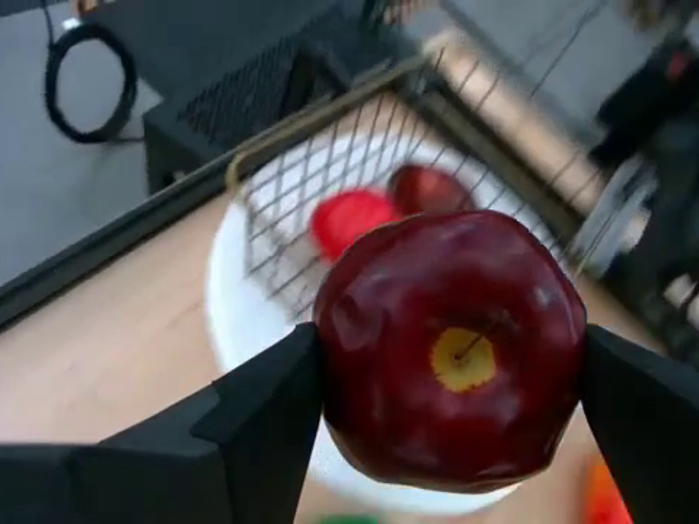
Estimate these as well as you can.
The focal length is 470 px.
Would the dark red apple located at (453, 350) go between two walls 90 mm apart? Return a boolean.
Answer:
true
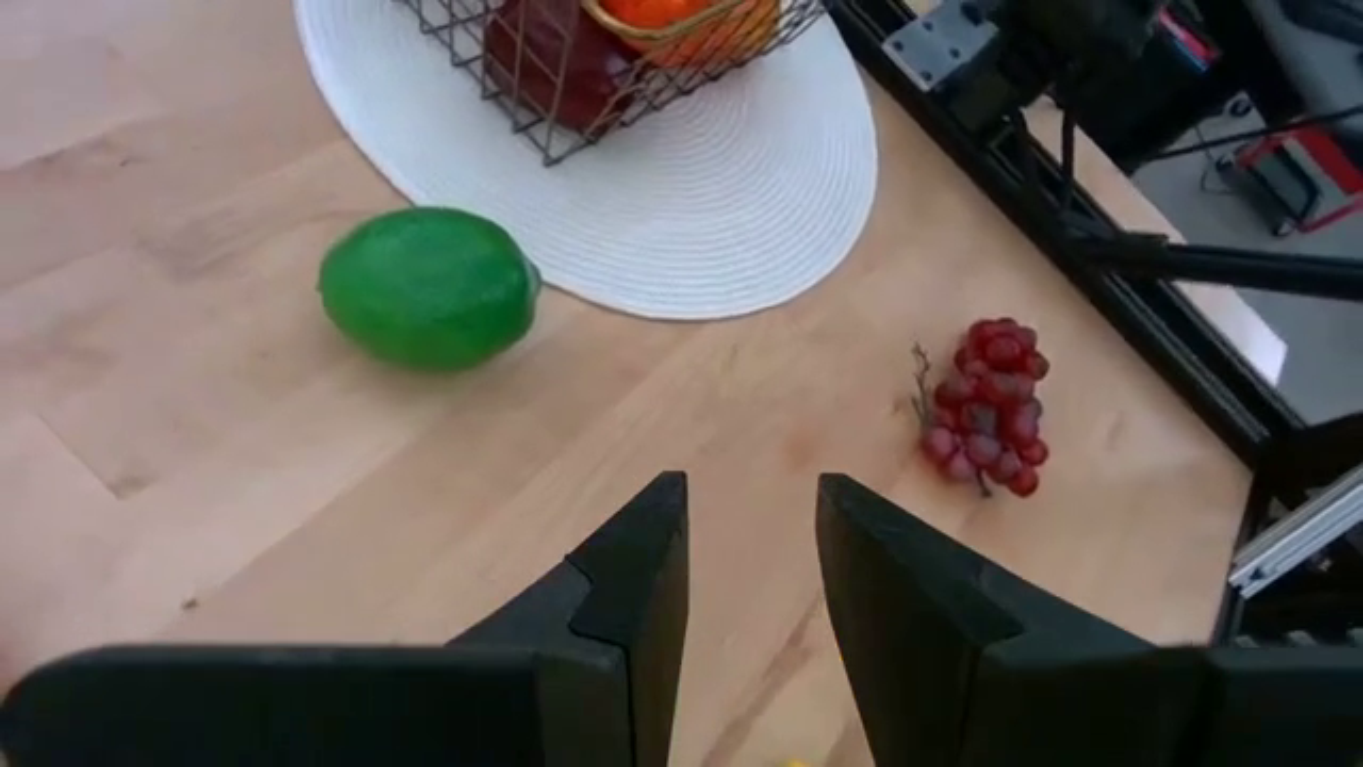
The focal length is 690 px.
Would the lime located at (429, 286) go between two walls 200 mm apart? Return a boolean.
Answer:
true
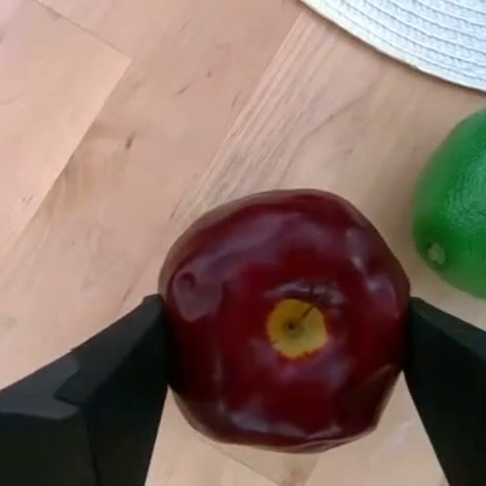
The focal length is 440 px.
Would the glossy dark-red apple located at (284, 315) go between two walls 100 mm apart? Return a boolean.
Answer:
true
